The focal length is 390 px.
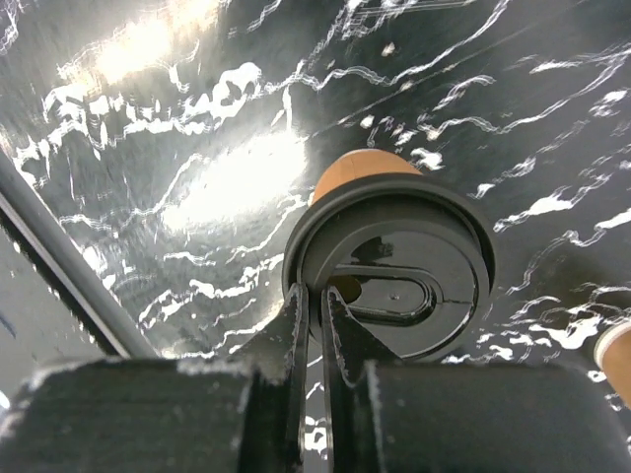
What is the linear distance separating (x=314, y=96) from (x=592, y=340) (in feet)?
1.042

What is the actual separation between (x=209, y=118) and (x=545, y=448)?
0.289 metres

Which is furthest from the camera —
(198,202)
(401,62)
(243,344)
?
(198,202)

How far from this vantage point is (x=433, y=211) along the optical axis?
14.0 centimetres

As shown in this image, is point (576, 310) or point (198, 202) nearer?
point (198, 202)

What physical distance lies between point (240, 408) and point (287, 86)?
26.1 centimetres

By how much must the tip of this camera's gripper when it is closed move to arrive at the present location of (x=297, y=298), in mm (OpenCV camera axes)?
(-5, -1, -24)

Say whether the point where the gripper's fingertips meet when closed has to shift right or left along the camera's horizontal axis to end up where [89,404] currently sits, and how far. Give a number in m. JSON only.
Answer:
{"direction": "left", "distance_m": 0.018}

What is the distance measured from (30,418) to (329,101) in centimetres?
27.0

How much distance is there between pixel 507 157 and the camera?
285 millimetres

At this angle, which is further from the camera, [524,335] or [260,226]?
[524,335]

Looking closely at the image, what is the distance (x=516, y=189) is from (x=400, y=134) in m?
0.099

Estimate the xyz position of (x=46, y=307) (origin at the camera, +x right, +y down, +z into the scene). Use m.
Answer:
(-0.242, 0.060, 0.340)

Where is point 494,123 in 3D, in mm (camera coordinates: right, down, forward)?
(126, -84, 276)

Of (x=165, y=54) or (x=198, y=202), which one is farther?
(x=198, y=202)

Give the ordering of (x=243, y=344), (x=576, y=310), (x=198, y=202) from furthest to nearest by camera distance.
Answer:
(x=576, y=310), (x=198, y=202), (x=243, y=344)

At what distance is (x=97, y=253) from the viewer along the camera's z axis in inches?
12.66

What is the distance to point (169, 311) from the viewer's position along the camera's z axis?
0.339 metres

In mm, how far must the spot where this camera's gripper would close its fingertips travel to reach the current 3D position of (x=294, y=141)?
165

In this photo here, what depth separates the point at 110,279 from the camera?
33.0 centimetres

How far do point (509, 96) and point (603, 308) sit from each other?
0.202m

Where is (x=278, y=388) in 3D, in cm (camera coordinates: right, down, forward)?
(-0.7, 2.4, 6.3)

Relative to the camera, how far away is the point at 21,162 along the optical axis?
29.6 cm

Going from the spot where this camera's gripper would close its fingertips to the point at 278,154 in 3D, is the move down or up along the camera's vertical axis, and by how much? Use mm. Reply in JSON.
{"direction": "up", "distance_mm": 84}

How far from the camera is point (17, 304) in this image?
0.337 meters

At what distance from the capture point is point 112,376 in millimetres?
34

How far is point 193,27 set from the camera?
10.22 inches
